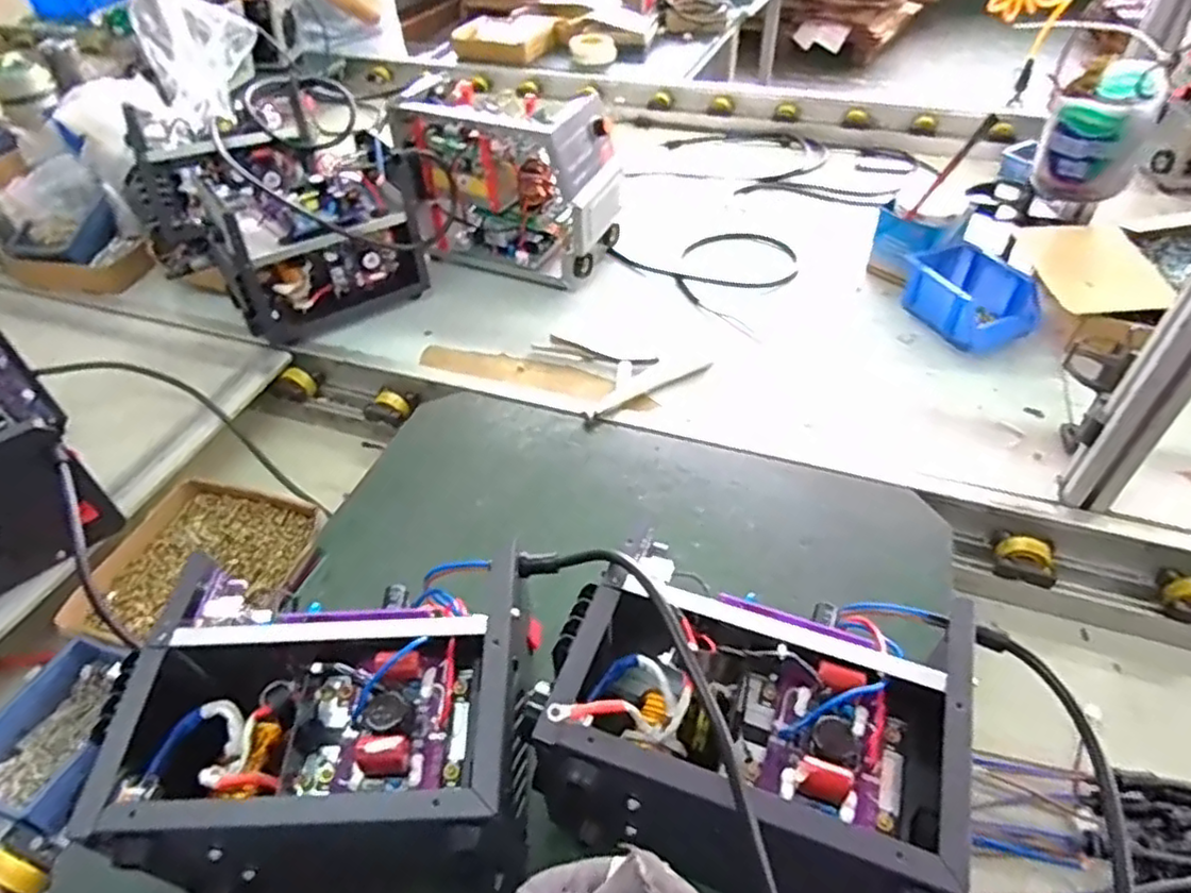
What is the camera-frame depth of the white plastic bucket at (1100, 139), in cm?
47.1
